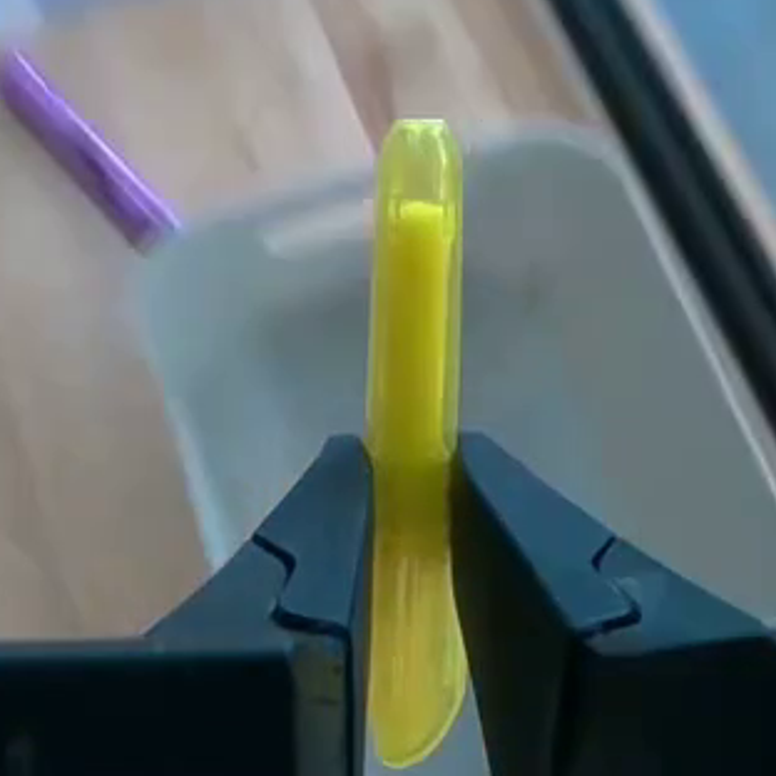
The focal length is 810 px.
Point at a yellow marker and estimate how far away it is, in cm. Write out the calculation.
Position in the image: (416, 329)
Edges: (366, 444), (456, 443)
Size in the image = sqrt((456 - 366)^2 + (444 - 443)^2) = 90 px
Actual size: about 1.1 cm
Depth = focal length * actual size / size in the image = 810 * 1.1 / 90 = 9.9 cm
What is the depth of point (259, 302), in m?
0.252
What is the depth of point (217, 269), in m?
0.224
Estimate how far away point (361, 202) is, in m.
0.226
